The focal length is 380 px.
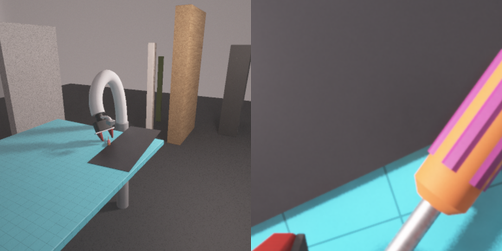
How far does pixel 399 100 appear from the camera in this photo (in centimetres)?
10.5

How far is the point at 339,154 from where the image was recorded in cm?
10.7

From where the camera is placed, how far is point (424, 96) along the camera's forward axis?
104 millimetres

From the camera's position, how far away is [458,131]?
0.089m

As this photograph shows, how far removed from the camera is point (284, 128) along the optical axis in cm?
10.9

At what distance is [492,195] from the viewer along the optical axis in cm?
10.3

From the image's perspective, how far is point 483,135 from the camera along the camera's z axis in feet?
0.280
